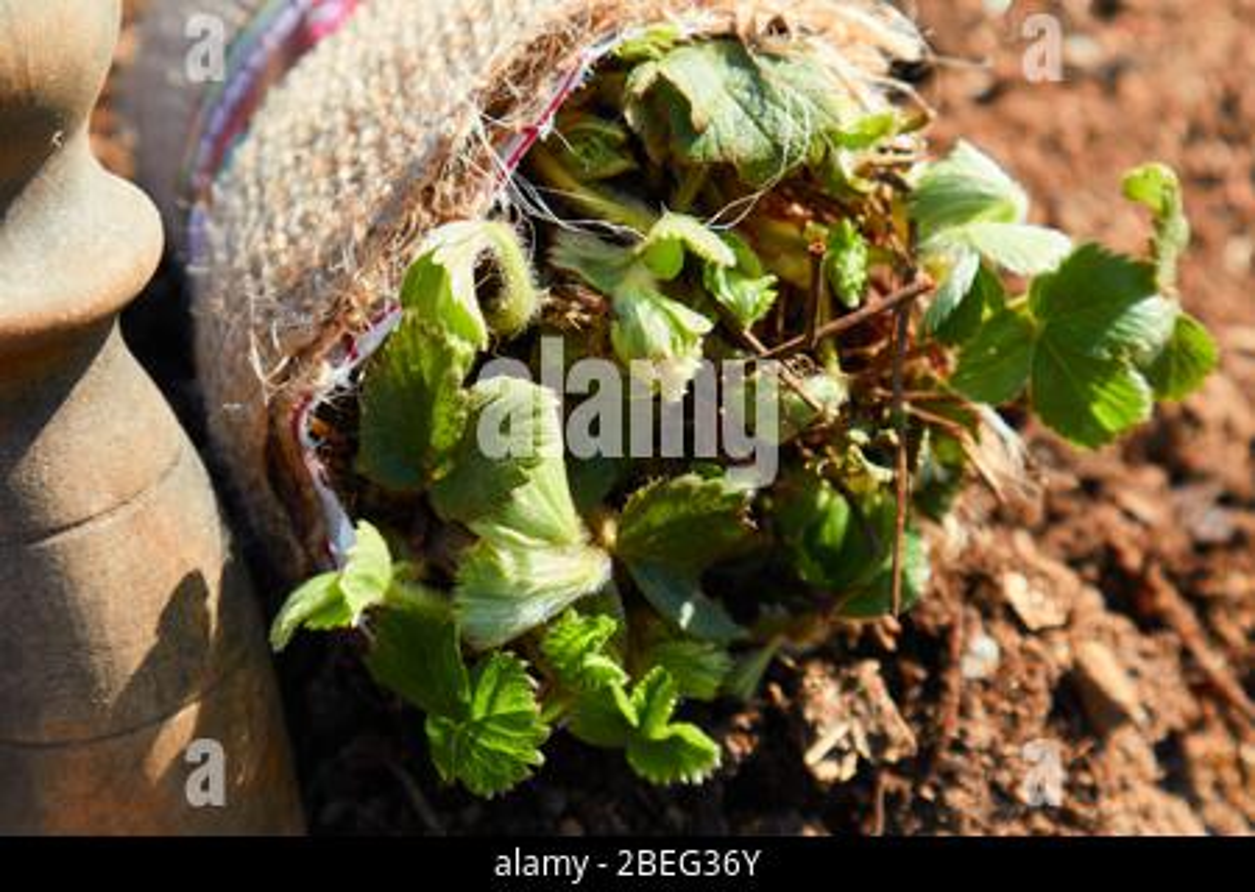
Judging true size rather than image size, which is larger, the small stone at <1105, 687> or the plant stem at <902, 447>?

The plant stem.

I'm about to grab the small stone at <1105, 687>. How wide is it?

12 millimetres.

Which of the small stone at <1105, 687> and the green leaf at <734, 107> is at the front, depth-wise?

The green leaf.

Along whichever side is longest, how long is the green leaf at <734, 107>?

45 millimetres.

